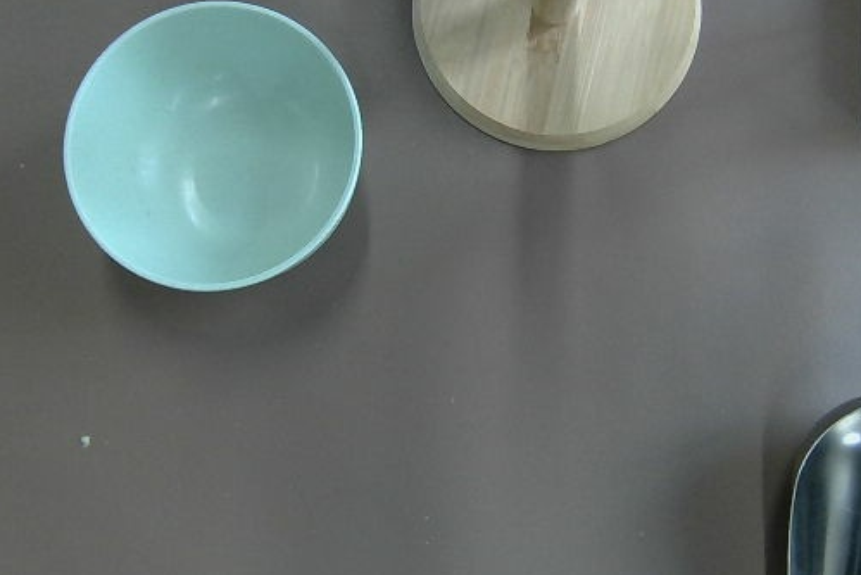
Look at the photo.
(1) Does the pale green bowl stretch wider than 300 mm? Write 1 for yes and 0 for no.
Solution: 0
